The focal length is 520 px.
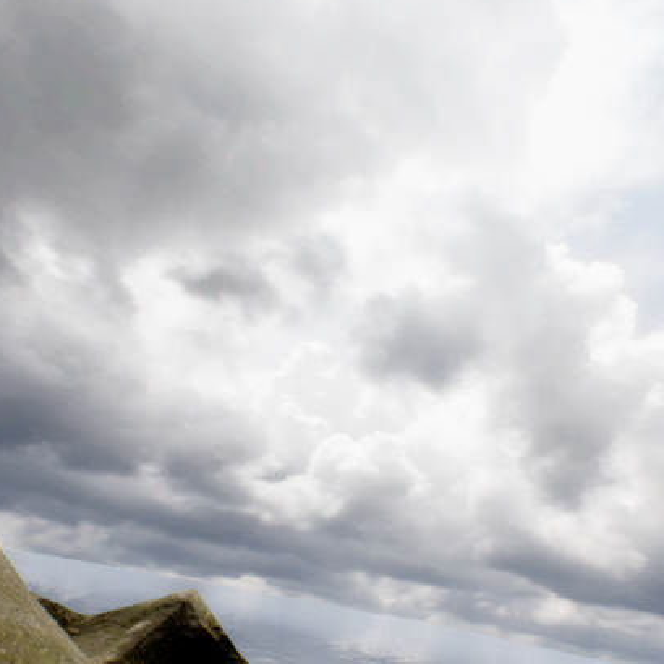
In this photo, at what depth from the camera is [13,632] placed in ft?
27.2

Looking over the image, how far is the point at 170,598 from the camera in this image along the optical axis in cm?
2763

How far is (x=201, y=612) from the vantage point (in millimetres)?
26899

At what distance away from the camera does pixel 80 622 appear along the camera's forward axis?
28.0 metres

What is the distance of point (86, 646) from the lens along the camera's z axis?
24.3m

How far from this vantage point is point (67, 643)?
9711 mm

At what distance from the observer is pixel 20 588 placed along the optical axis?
10031 millimetres

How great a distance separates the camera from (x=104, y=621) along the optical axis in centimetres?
2718

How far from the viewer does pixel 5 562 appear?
10.5 metres
